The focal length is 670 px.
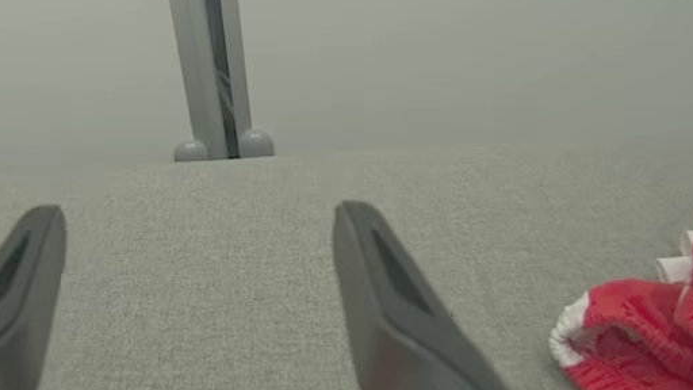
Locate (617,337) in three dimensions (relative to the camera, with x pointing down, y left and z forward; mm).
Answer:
(49, -93, 263)

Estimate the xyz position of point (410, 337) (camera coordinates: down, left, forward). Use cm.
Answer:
(1.7, -0.7, 8.4)

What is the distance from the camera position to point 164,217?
0.362 m

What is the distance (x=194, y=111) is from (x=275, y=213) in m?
0.382

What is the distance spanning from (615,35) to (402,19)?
8.07 inches

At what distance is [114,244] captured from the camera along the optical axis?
1.099ft

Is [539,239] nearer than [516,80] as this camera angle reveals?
Yes

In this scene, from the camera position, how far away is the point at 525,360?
0.271 m

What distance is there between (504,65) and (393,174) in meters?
0.361

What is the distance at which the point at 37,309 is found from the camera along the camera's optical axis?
3.28 inches

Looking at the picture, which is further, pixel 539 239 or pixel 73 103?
pixel 73 103

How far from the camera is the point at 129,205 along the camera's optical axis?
0.373m

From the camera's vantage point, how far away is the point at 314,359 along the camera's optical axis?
26.8cm

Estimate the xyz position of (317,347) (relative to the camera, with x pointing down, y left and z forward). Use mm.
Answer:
(60, 13, 274)

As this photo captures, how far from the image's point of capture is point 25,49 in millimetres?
651

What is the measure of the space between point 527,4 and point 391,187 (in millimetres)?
381

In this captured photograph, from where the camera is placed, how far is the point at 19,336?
76 mm

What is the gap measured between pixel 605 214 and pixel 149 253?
8.83 inches

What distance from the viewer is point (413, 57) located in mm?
707

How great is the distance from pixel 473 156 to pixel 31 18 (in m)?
0.479
